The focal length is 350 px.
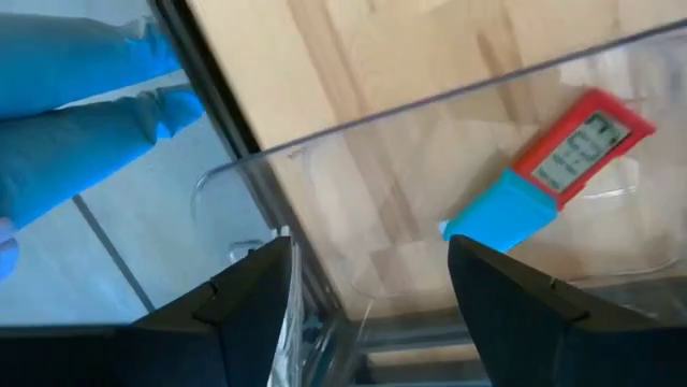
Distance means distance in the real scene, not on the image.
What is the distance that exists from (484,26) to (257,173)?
0.193m

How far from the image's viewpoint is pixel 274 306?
0.284 ft

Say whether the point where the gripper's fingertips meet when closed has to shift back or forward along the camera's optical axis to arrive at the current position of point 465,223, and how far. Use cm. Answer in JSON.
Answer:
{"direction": "forward", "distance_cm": 11.8}

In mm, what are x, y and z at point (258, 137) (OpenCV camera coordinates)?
(-66, -43, 276)

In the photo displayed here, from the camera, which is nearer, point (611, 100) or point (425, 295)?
point (611, 100)

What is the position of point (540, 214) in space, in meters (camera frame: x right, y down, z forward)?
(0.118, 0.014, 0.206)

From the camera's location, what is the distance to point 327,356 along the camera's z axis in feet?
0.956

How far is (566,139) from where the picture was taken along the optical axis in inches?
7.59

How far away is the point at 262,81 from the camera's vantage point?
10.07 inches

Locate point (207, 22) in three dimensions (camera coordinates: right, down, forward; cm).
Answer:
(-9.8, -12.3, 25.1)

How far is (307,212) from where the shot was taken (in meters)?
0.288

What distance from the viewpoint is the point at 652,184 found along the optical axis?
7.91 inches

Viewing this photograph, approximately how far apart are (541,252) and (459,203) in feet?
0.210

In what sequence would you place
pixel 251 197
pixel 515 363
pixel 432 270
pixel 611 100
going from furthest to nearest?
pixel 251 197
pixel 432 270
pixel 611 100
pixel 515 363

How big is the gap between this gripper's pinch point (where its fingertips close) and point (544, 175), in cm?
14.6

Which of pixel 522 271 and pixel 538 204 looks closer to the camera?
pixel 522 271

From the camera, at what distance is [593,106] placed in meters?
0.185

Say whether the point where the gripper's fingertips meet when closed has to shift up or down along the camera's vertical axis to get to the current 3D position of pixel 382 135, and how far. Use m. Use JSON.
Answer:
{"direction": "up", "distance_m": 0.057}

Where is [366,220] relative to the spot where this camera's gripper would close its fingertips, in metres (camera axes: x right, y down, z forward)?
(0.009, 0.005, 0.164)

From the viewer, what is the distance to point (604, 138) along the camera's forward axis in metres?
0.186

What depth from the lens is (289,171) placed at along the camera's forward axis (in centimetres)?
27.8

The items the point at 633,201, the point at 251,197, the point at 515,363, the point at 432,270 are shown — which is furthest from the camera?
the point at 251,197

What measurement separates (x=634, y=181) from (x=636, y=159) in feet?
0.044

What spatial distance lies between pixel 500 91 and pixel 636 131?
0.071 metres

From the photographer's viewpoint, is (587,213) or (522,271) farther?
(587,213)

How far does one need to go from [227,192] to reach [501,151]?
21.9 centimetres
